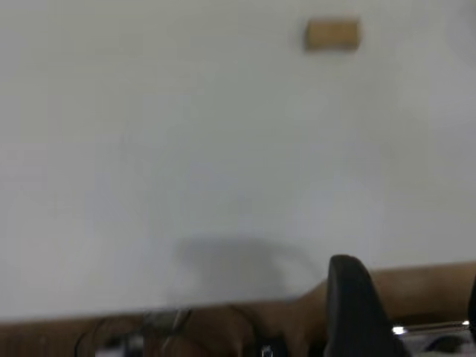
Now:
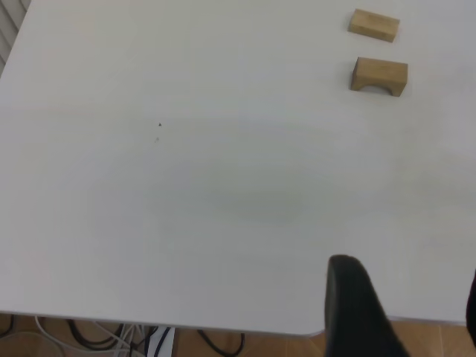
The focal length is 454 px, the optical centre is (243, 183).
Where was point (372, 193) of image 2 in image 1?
[340, 160]
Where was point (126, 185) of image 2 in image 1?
[111, 192]
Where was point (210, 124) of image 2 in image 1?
[176, 113]
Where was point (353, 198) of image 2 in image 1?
[323, 168]
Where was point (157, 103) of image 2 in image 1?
[118, 97]
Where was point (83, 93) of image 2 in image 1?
[43, 99]
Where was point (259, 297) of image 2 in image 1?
[251, 276]
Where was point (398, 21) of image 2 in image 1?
out of view
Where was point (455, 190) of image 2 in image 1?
[418, 143]
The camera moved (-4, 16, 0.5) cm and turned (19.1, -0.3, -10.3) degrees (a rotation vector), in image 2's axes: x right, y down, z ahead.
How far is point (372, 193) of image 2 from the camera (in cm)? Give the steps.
In image 1: (340, 160)
Lens distortion: small
Without the rotation = (340, 160) rotated by (-19.1, 0.3, 10.3) degrees = (336, 333)
Shift in y = 333 - 193 = 140 px
Pixels from centre = 333 - 183 = 150 px
Depth = (focal length · move down - pixels from centre · move ahead) / shift = (454 · 16 - 150 · 0.5) / 140 = (7264 - 75) / 140 = 7189 / 140 = 51.4 cm
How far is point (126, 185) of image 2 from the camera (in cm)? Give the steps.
In image 1: (111, 192)
Lens distortion: small
Without the rotation = (111, 192) rotated by (-19.1, 0.3, 10.3) degrees = (93, 323)
Shift in y = 323 - 185 = 138 px
Pixels from centre = 323 - 183 = 140 px
Depth = (focal length · move down - pixels from centre · move ahead) / shift = (454 · 16 - 140 · 0.5) / 138 = (7264 - 70) / 138 = 7194 / 138 = 52.1 cm
